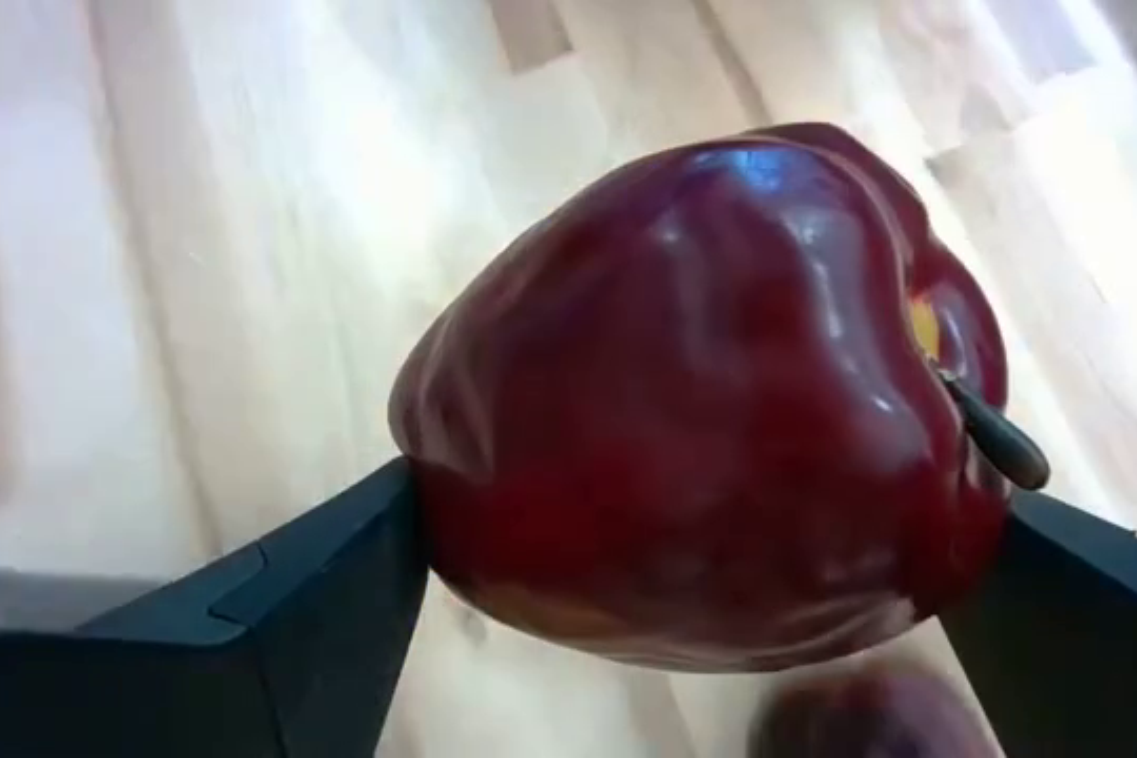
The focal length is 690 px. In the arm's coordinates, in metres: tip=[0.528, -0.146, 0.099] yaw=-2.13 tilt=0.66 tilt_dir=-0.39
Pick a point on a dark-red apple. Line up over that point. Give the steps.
Dark-red apple: pixel (689, 401)
Where the gripper would land: (691, 494)
Offset right in the picture ≈ 0.001 m
Offset up in the picture ≈ 0.004 m
Picture right, in the arm's axes = (cos(yaw), sin(yaw)) = (cos(-2.13), sin(-2.13)) = (-0.531, -0.848)
Picture up, in the arm's axes = (-sin(yaw), cos(yaw)) = (0.848, -0.531)
Move = offset right · picture right + offset up · picture up = 0.001 · (-0.531, -0.848) + 0.004 · (0.848, -0.531) = (0.003, -0.003) m
Target = tip + move = (0.528, -0.146) + (0.003, -0.003) = (0.531, -0.149) m
Length of the move = √(0.003² + (-0.003)²) = 0.004 m
Lined up to begin with (within 0.02 m)? 0.004 < 0.02, so yes
